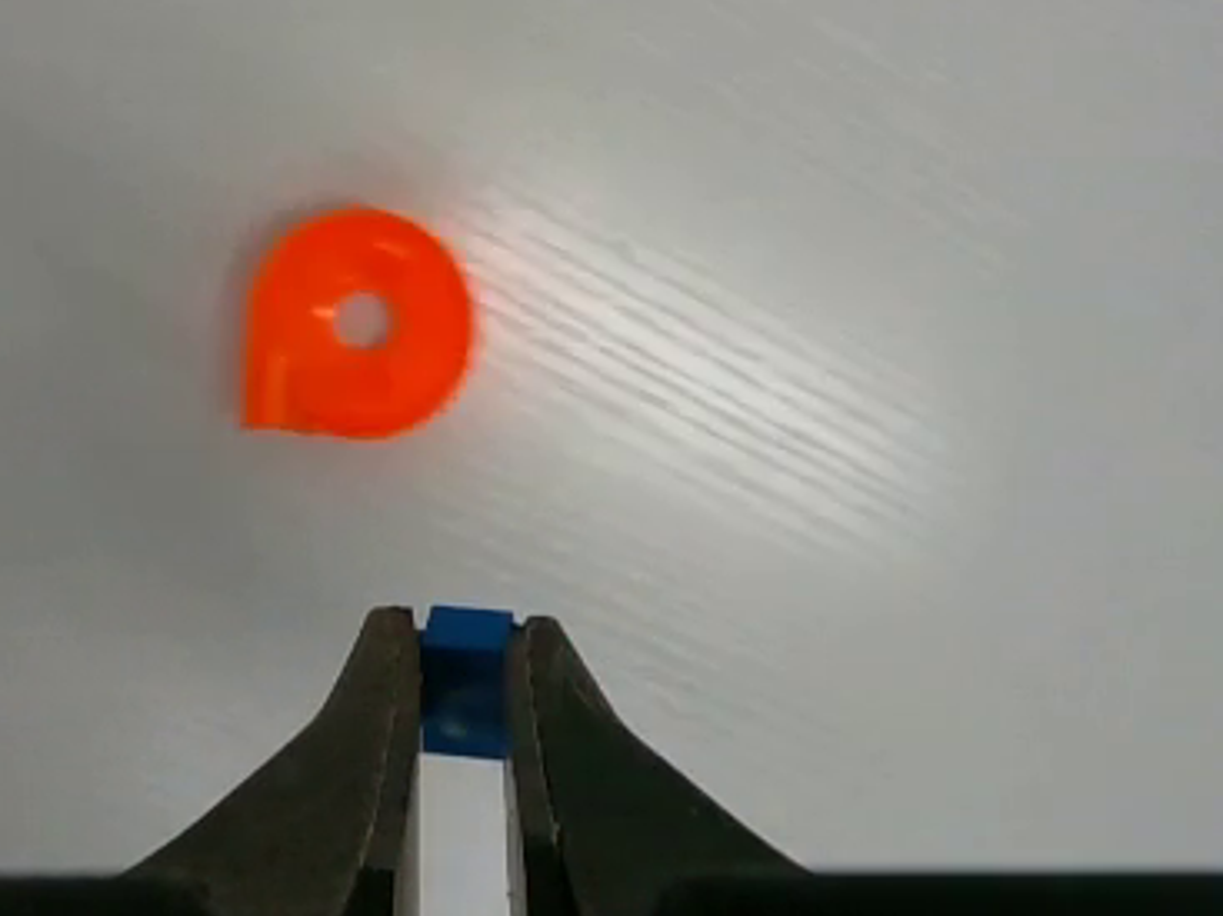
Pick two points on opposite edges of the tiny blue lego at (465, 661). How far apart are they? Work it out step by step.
Physical span ~ 1.6 cm
Opposite edges: (460, 759), (469, 606)
Apparent span = sqrt((469 - 460)**2 + (759 - 606)**2) = 153 px
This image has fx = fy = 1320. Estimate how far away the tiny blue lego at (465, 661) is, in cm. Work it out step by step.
Depth = focal length * physical span / apparent span = 1320 * 1.6 / 153 = 13.8 cm
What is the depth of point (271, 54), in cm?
27.6
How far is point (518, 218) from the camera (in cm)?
28.6
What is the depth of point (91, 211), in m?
0.28
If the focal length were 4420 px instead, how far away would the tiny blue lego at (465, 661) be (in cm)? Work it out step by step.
Depth = focal length * physical span / apparent span = 4420 * 1.6 / 153 = 46.2 cm
